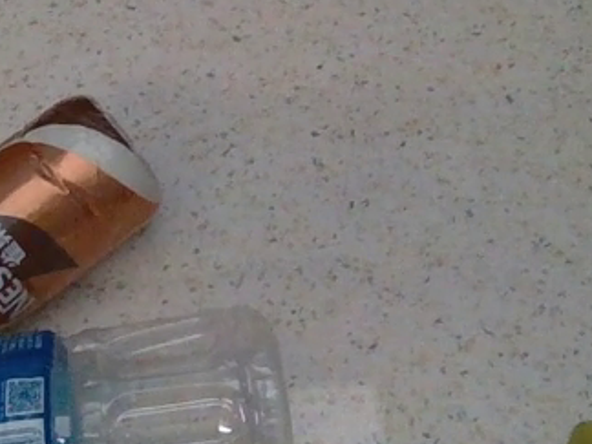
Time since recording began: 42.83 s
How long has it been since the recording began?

It has been 42.83 s since the recording began.

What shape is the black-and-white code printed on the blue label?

The printed code is square.

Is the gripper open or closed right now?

I can't tell, because the gripper's fingers aren't clearly visible in this photo.

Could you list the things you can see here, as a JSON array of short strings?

["brown and copper-coloured drink container", "clear plastic bottle with a blue label", "yellow-green object at the edge", "speckled pale surface"]

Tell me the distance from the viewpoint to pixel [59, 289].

Approx. 264 mm.

